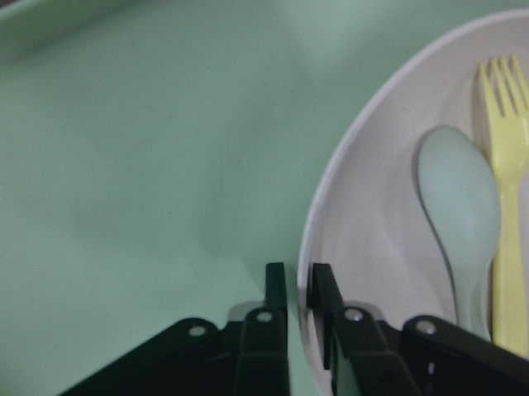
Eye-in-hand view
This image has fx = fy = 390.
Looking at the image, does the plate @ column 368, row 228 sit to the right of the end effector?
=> Yes
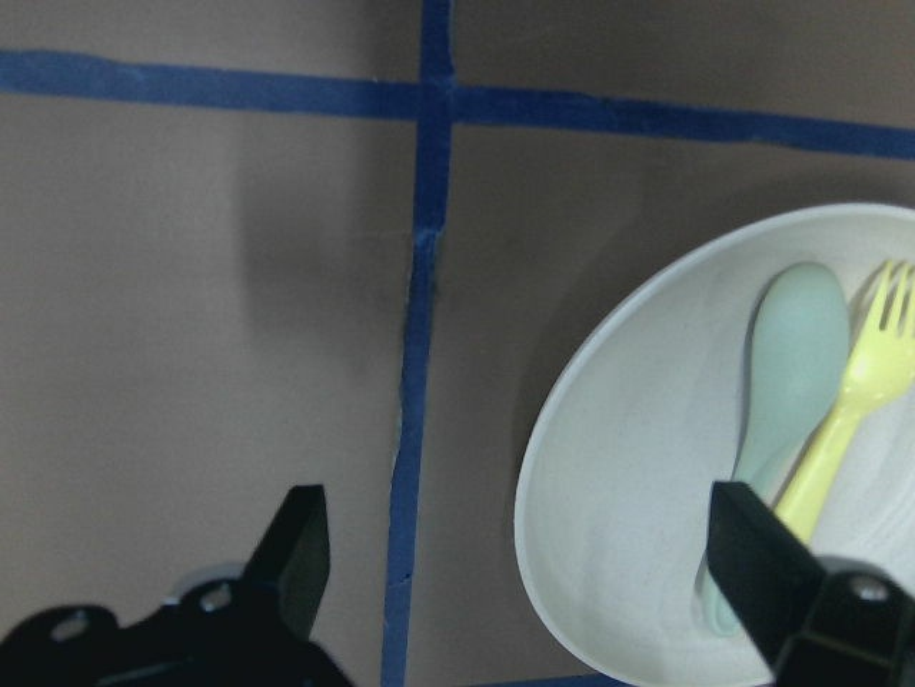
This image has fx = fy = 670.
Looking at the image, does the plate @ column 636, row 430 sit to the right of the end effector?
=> Yes
